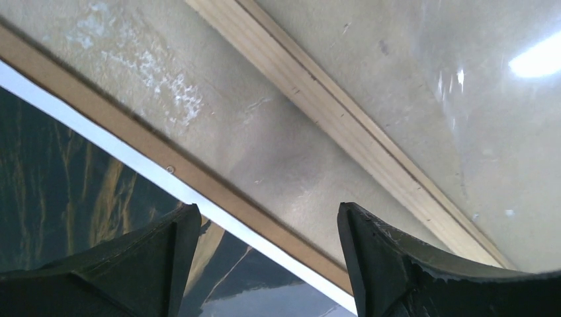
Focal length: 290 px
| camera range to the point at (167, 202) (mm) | 184 |
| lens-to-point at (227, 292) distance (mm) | 222 |
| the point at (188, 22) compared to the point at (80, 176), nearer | point at (188, 22) |
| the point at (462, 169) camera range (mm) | 169 |
